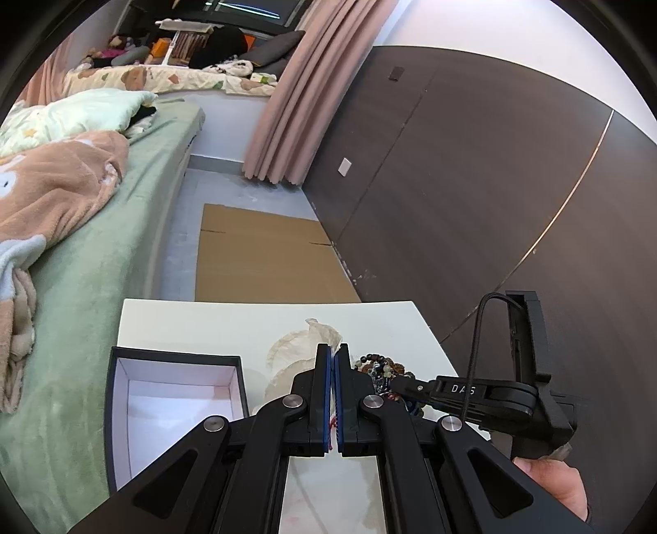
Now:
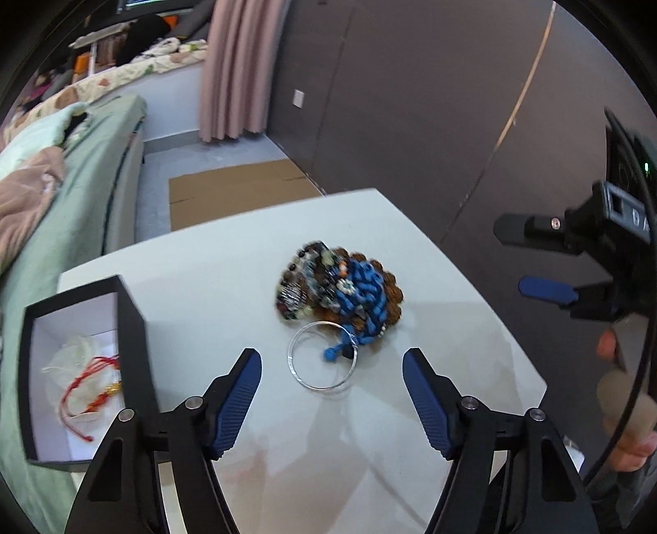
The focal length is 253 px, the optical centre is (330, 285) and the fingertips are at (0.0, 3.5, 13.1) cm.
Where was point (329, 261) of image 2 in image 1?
[388, 375]
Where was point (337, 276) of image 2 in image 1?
[391, 386]
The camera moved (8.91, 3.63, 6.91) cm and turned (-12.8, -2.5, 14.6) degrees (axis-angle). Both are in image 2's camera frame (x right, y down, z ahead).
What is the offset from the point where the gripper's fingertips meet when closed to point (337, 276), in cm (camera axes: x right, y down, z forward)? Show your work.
Match in image 1: (391, 386)
Lens distortion: too large to triangulate
Depth ≈ 19.3 cm
Right of the camera = (x − centre x) × depth ÷ focal length = (337 − 330) × 19.3 ÷ 253 = 0.5 cm
Down from the camera = (y − centre y) × depth ÷ focal length = (276 − 285) × 19.3 ÷ 253 = -0.7 cm
Offset = (right, down, depth) − fingertips = (0.5, -0.7, 19.3) − (0.0, 3.5, 13.1) = (0.5, -4.2, 6.2) cm
Would closing now pinch that exact spot? no
